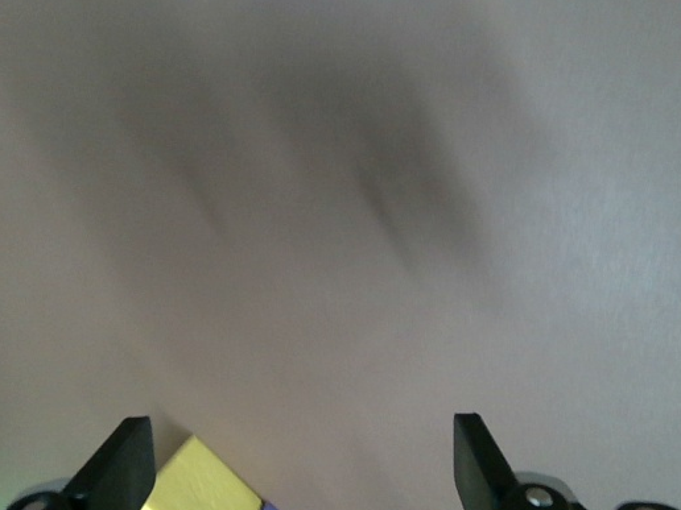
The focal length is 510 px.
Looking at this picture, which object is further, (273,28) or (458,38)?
(273,28)

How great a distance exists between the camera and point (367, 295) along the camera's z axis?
280 millimetres

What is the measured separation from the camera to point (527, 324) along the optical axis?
0.262 meters

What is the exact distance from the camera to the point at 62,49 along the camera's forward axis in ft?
0.960

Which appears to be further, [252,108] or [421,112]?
[252,108]

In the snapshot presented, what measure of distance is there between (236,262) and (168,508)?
139 mm

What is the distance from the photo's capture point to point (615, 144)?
23.1cm

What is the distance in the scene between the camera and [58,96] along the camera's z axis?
30.1cm

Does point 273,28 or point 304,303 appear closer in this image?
point 273,28

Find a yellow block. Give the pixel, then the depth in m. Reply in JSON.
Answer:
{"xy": [198, 497], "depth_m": 0.299}

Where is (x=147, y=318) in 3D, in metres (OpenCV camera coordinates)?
(-0.122, 0.040, 0.321)

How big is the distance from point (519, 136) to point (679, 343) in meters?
0.126

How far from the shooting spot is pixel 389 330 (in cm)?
28.1

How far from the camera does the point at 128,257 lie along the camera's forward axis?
0.314m

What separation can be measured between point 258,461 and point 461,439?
0.712ft

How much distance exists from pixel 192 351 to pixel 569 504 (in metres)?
0.254

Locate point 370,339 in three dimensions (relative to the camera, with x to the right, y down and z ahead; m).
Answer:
(0.016, 0.047, 0.286)

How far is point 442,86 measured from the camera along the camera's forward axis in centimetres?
24.4
